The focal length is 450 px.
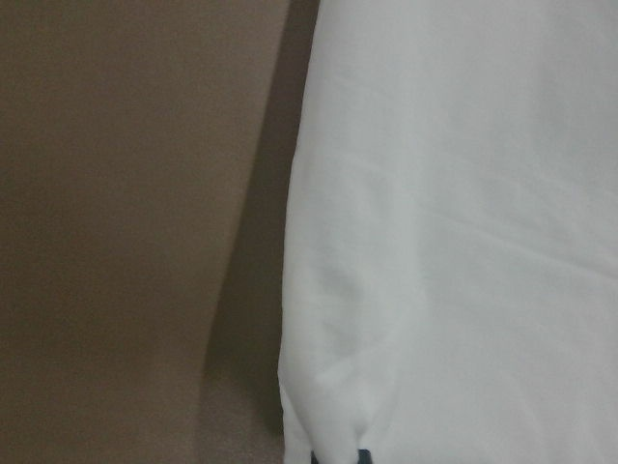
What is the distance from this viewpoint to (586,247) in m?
0.23

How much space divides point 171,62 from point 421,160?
10.7cm

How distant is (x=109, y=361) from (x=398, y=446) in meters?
0.12

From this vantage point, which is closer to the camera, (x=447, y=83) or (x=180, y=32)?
(x=180, y=32)

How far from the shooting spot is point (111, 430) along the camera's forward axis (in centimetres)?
15.3

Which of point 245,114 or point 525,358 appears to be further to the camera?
point 525,358

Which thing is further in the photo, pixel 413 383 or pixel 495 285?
pixel 495 285

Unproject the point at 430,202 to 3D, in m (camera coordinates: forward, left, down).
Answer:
(0.196, -0.053, -0.014)

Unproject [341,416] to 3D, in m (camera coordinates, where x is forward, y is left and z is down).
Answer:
(0.149, -0.011, 0.060)

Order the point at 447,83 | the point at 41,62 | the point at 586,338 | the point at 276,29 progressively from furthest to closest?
the point at 586,338 → the point at 447,83 → the point at 276,29 → the point at 41,62

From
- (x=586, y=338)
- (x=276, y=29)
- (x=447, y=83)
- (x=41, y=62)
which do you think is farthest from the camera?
(x=586, y=338)

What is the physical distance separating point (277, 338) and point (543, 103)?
0.17m

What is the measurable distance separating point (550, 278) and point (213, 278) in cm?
16.6

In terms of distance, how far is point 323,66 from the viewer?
173 millimetres

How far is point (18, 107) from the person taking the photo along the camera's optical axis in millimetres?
142

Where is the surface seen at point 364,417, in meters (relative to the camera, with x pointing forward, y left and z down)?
(0.157, -0.019, 0.064)

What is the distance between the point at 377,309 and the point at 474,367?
0.212ft

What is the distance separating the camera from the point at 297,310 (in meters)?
0.16

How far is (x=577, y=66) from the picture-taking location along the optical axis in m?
0.23

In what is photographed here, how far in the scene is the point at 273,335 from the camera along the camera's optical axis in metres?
0.17

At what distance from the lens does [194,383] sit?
0.533 ft

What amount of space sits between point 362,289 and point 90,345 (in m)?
0.10

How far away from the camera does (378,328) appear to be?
17.6 cm
